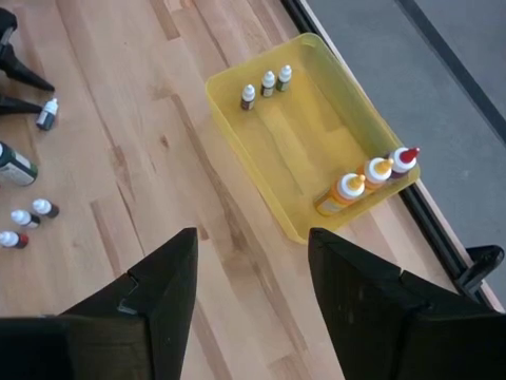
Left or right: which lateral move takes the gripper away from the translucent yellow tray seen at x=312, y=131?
left
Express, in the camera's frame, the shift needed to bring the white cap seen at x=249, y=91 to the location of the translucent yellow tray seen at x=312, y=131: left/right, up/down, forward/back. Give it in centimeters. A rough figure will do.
right 10; down 5; forward 3
